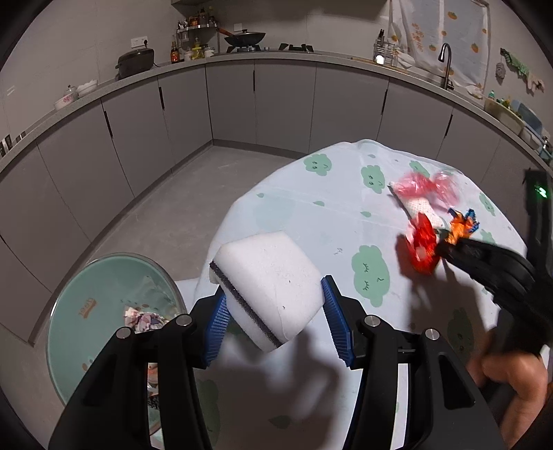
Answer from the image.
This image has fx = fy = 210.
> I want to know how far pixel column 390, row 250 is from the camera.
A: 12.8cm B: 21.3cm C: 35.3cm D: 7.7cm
B
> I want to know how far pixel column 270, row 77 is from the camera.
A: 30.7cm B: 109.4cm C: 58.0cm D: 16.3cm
B
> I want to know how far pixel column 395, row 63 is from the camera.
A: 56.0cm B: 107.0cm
B
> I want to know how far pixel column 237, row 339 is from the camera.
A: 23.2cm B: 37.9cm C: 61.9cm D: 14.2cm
D
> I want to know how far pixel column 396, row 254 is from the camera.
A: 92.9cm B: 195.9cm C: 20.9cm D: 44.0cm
C
